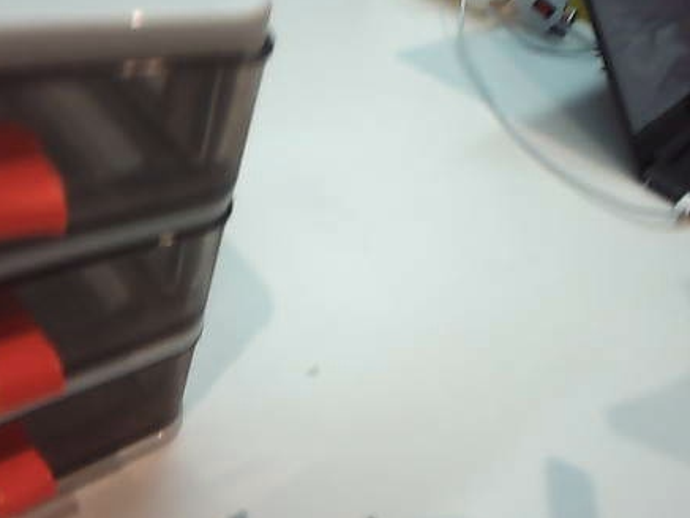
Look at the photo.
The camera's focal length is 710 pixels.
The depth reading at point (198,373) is eleven inches.
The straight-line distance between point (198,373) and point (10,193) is six inches.
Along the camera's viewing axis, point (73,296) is eight inches out.
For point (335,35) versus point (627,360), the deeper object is point (335,35).
